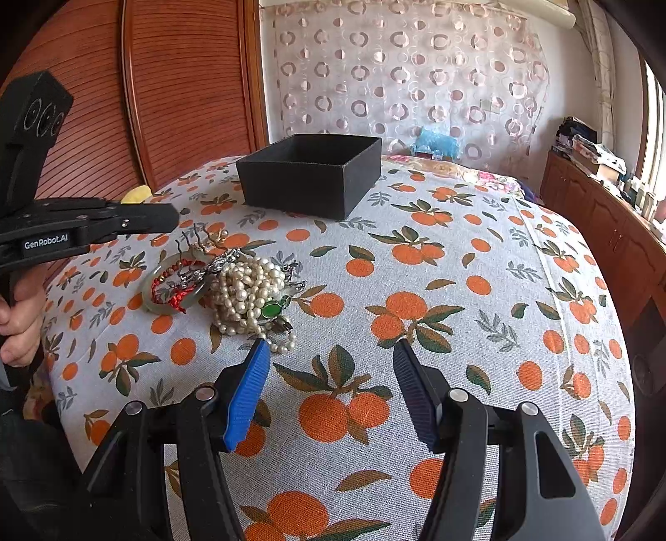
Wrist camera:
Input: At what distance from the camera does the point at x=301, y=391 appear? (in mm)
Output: ~127 mm
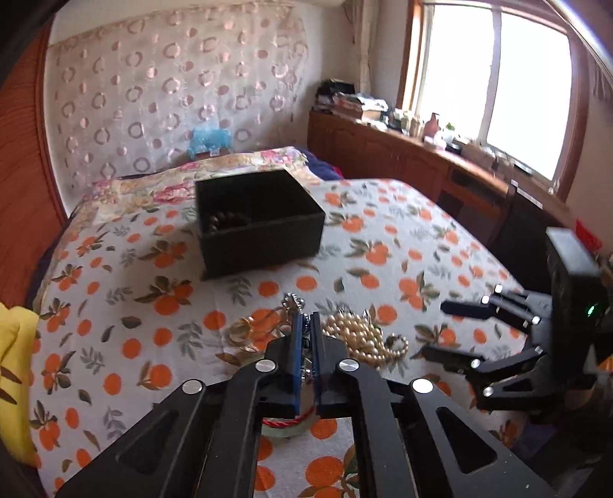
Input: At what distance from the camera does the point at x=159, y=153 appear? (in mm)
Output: ~1570 mm
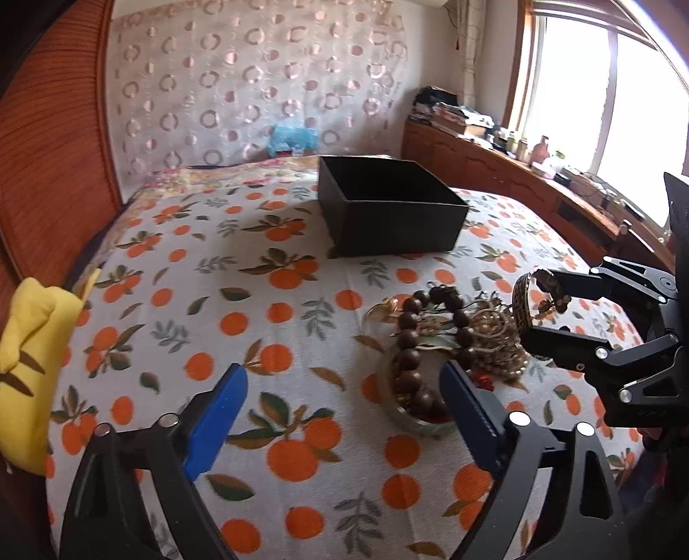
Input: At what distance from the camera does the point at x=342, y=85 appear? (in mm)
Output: ~1590 mm
